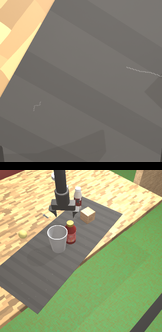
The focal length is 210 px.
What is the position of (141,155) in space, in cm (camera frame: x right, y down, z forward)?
(4.5, 5.5, 15.6)

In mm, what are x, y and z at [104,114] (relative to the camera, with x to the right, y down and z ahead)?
(17, 23, 151)

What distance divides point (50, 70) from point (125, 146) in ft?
0.252

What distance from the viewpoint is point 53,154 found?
0.504 feet

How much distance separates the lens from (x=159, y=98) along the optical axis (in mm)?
151

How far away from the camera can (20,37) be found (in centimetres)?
14.4

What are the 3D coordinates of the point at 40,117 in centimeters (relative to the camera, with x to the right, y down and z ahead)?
(-2.8, 2.5, 15.0)

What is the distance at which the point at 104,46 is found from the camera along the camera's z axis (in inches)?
5.70

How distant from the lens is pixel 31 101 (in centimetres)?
14.8

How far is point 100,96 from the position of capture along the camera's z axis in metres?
0.149

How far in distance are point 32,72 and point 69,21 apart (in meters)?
0.042

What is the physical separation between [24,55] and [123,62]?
0.219 feet

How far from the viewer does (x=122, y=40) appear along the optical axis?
14.4 cm

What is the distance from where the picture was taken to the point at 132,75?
0.485 feet

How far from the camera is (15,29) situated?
0.144 meters
